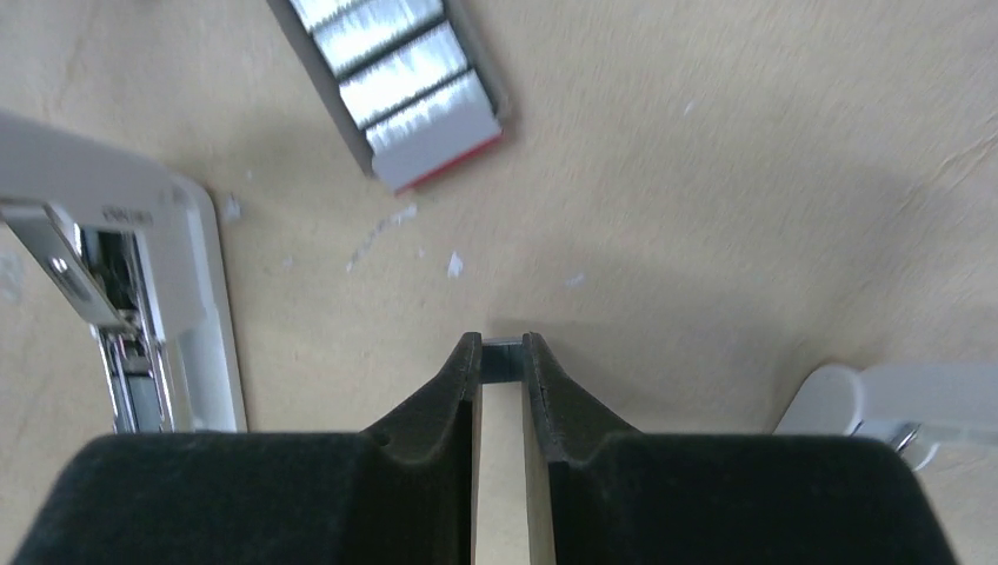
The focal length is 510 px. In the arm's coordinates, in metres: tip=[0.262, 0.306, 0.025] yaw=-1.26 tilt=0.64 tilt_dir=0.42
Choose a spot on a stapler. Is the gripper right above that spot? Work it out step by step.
Stapler: at (108, 217)
Where the gripper would land: (507, 326)
Error right in the image ≈ -0.088 m
Error up in the image ≈ 0.040 m
Image right, in the arm's axes = (cos(yaw), sin(yaw)) = (cos(-1.26), sin(-1.26)) = (0.306, -0.952)
Image up, in the arm's axes = (-sin(yaw), cos(yaw)) = (0.952, 0.306)
Move = error right × image right + error up × image up = -0.088 × (0.306, -0.952) + 0.040 × (0.952, 0.306) = (0.011, 0.096) m
Goal = tip + move = (0.262, 0.306) + (0.011, 0.096) = (0.273, 0.402) m
Distance to move = √(0.011² + 0.096²) = 0.097 m
Lined up (within 0.02 m)? 0.097 ≥ 0.02, so no
